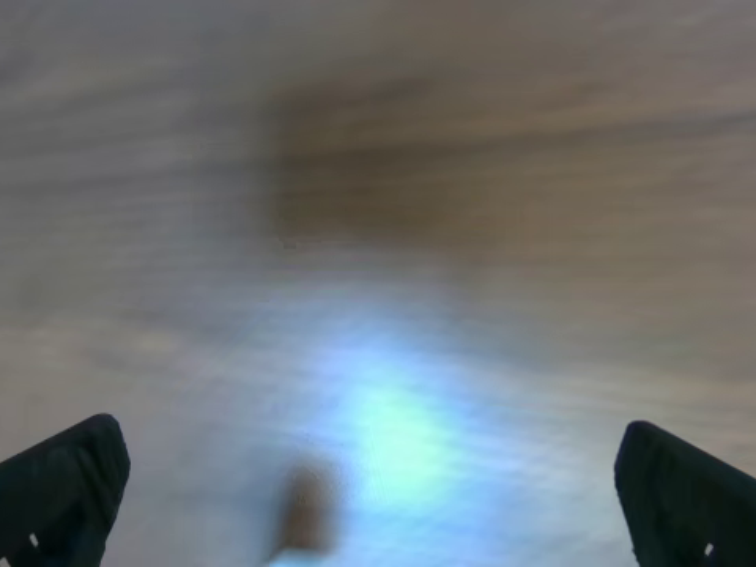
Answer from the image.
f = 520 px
Depth-wise, along the approach, the bluish glare at column 386, row 426 lies in front of the fingers by 10 centimetres.
